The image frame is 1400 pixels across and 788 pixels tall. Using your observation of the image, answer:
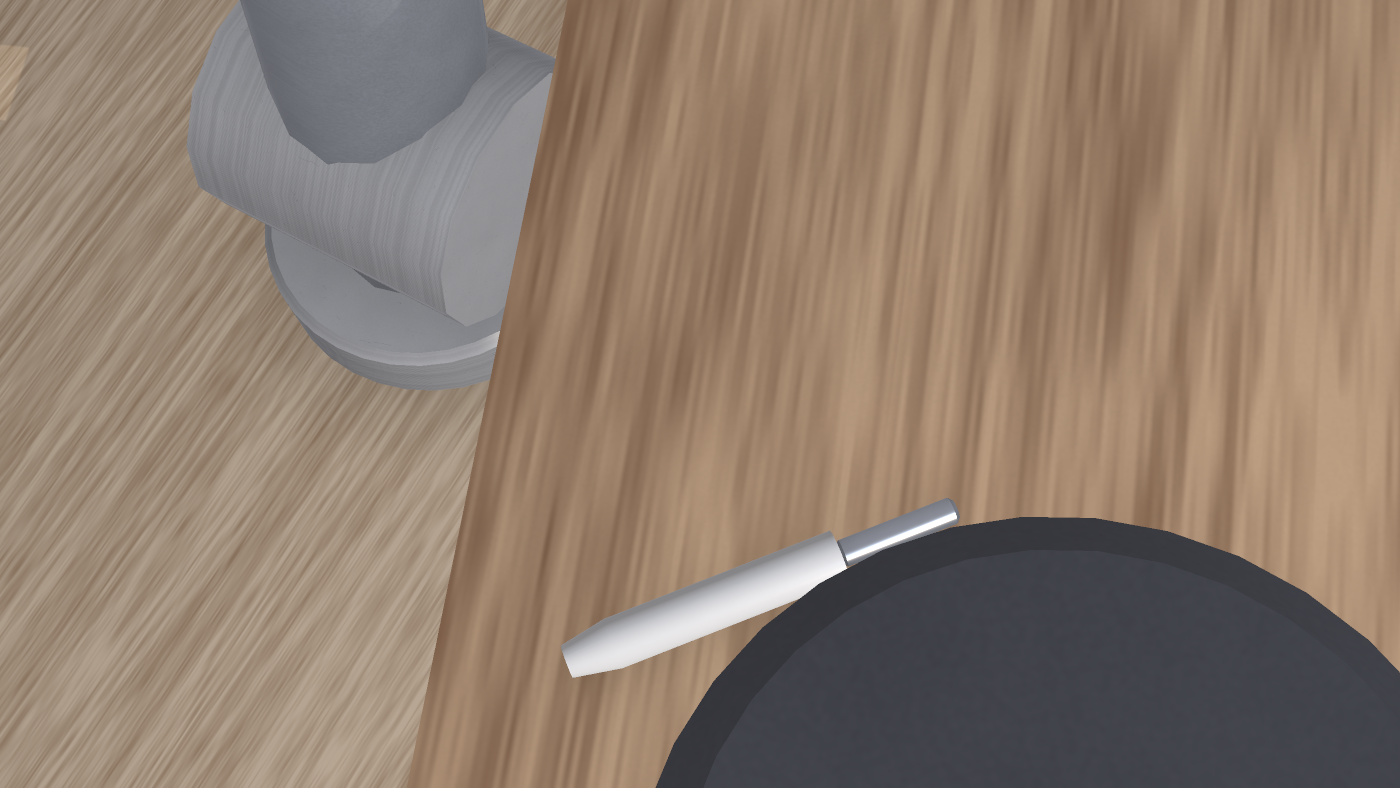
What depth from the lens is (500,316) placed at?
2.583 ft

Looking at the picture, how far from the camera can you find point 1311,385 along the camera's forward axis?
0.916 ft

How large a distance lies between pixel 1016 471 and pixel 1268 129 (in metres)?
0.07

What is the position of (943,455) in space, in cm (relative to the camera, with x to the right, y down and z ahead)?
(3.6, 0.9, 28.0)

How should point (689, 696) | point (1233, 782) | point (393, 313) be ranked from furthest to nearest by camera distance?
1. point (393, 313)
2. point (689, 696)
3. point (1233, 782)

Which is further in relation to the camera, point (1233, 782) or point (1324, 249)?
point (1324, 249)

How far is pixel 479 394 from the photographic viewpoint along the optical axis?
813mm

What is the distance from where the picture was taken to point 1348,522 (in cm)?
27.1

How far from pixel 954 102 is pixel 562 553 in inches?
3.73

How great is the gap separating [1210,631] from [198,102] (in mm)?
635

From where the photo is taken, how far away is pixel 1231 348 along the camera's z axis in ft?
0.93

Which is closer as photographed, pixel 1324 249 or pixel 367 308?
pixel 1324 249

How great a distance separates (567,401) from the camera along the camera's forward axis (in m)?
0.29

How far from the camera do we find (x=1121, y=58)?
0.30 metres

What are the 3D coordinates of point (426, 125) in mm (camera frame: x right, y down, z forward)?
(-99, -97, 691)

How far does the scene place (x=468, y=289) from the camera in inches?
28.89

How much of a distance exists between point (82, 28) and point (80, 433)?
20.7cm

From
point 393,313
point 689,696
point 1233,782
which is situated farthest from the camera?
point 393,313

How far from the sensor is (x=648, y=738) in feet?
0.88

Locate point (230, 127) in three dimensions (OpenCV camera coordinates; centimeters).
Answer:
(-17.7, -10.1, 72.0)

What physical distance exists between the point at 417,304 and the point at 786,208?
1.681 ft

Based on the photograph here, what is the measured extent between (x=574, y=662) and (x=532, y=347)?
52mm

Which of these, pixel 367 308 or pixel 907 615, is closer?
pixel 907 615
